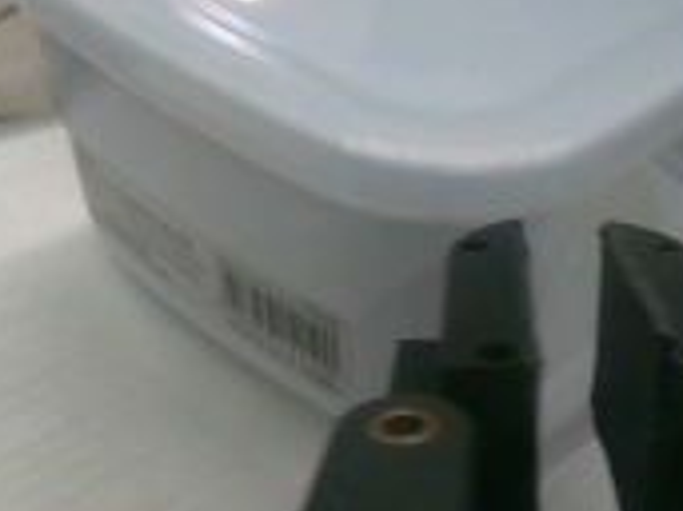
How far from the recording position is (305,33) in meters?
0.158

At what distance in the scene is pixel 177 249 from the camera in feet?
0.614

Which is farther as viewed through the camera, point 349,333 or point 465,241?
point 349,333

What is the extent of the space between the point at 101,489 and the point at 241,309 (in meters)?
0.041

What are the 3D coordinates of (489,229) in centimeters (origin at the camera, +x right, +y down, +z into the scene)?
(1.9, -0.3, 11.0)

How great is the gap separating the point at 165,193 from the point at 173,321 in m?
0.033

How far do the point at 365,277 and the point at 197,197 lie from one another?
4.5 centimetres

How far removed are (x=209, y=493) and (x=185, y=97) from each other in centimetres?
7.1

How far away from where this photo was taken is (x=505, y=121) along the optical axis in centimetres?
13.0

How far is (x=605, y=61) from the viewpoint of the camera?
15.2cm

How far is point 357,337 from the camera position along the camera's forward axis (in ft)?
0.497

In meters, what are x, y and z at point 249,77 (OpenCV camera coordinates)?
(-0.013, -0.027, 0.139)

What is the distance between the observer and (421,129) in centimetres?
12.6

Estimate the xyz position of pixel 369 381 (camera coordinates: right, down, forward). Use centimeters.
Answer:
(0.5, 2.3, 16.0)

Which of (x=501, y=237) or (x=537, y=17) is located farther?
(x=537, y=17)

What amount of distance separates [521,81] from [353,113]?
33mm

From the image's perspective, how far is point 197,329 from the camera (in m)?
0.196

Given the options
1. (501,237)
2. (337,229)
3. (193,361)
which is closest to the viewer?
(501,237)

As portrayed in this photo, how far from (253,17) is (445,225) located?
0.059 metres

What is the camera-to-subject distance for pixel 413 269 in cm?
13.4

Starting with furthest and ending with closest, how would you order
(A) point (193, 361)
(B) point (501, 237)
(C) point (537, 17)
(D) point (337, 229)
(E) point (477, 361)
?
(A) point (193, 361) > (C) point (537, 17) > (D) point (337, 229) > (B) point (501, 237) > (E) point (477, 361)

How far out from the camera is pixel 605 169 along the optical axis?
134 millimetres
